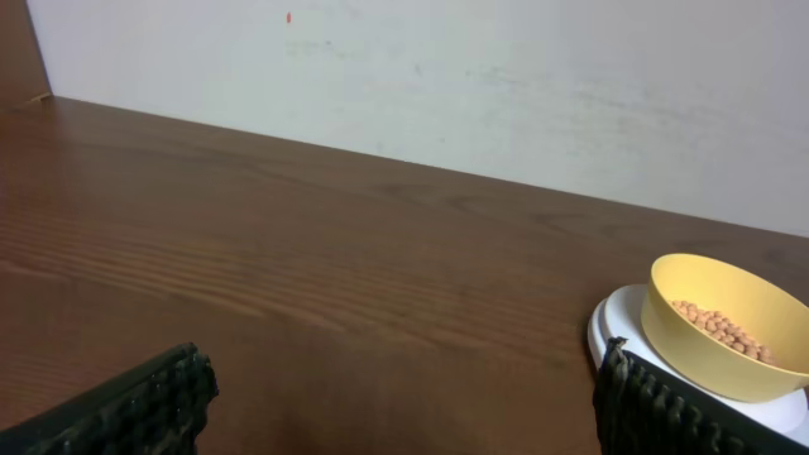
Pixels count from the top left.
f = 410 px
how far to strafe and how far to raise or lower to aim at the white scale at [779, 415] right: 25.1 cm, then down: 16.1 cm
Looking at the image, is the pale yellow bowl at [695, 278] situated on the gripper's left or right? right
what is distance of the white scale at [779, 415] to the camera 27.4 cm
